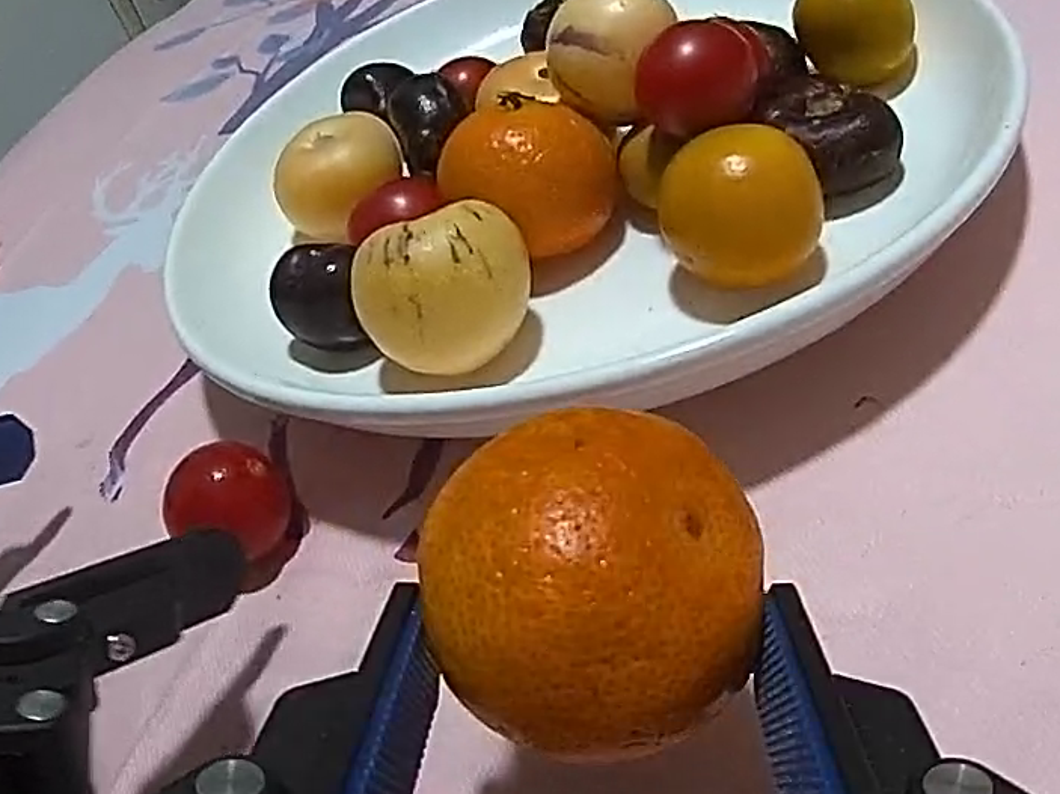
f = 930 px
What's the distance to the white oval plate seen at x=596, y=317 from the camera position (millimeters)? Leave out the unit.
226
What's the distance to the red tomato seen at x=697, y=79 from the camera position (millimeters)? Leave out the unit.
207
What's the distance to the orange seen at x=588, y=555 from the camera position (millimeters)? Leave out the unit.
103
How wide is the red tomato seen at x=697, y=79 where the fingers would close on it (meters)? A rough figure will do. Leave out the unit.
0.03
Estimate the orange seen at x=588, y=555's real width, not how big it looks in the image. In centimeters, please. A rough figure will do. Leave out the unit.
4
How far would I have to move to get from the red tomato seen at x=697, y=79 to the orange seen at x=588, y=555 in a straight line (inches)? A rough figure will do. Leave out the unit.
5
